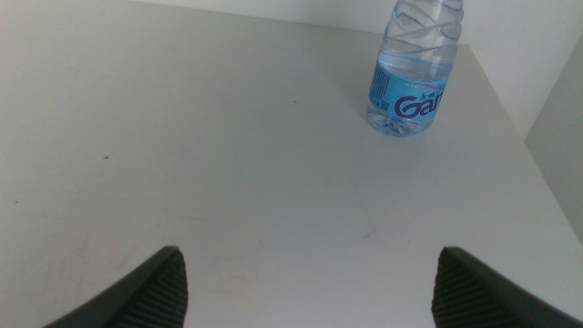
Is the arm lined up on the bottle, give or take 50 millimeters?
no

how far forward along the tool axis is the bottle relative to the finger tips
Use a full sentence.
The bottle lies ahead of the gripper tips, along the gripper axis, by 259 millimeters.

